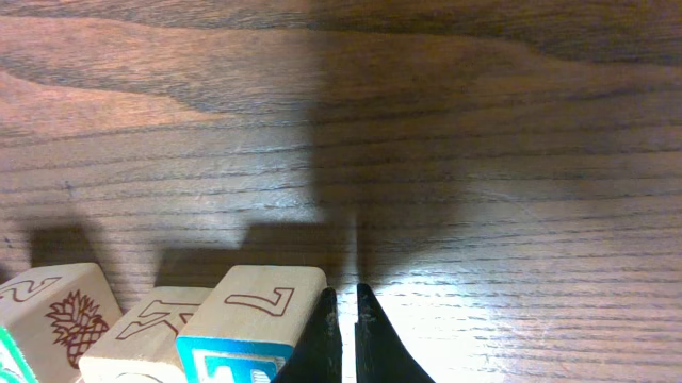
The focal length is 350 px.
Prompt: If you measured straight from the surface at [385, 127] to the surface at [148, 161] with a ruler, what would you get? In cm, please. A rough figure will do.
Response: About 7 cm apart.

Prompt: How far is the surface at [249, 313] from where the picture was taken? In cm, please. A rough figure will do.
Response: Roughly 8 cm from the viewpoint.

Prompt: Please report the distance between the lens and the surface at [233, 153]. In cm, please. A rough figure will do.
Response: That's 9 cm.

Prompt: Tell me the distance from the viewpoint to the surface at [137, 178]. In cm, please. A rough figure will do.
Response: Roughly 10 cm.

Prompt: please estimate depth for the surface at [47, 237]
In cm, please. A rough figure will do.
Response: It's roughly 12 cm from the lens.

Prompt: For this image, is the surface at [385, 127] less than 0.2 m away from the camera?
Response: Yes.

